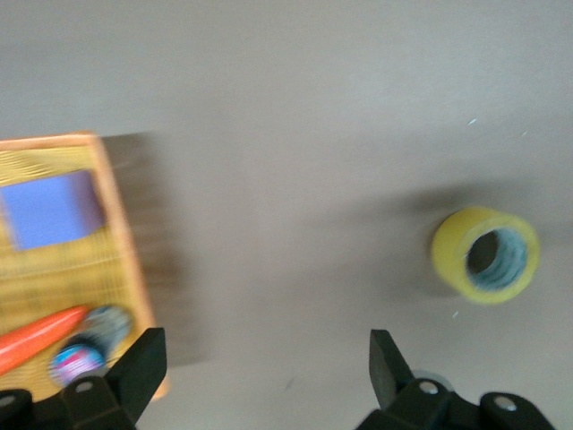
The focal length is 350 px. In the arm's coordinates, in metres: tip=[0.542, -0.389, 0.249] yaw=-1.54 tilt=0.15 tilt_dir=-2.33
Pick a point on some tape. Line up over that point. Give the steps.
Tape: at (484, 248)
Going straight down, the gripper lands at: (257, 230)
Error right in the picture ≈ 0.293 m
Error up in the picture ≈ -0.038 m
Picture right, in the arm's axes = (cos(yaw), sin(yaw)) = (cos(-1.54), sin(-1.54)) = (0.031, -1.000)
Picture up, in the arm's axes = (-sin(yaw), cos(yaw)) = (1.000, 0.031)
Move = error right * picture right + error up * picture up = 0.293 * (0.031, -1.000) + (-0.038) * (1.000, 0.031) = (-0.029, -0.294) m
New position = tip + move = (0.542, -0.389) + (-0.029, -0.294) = (0.513, -0.683) m
Length of the move = sqrt((-0.029)^2 + (-0.294)^2) = 0.295 m
Already lined up (within 0.02 m)? 0.295 >= 0.02, so no
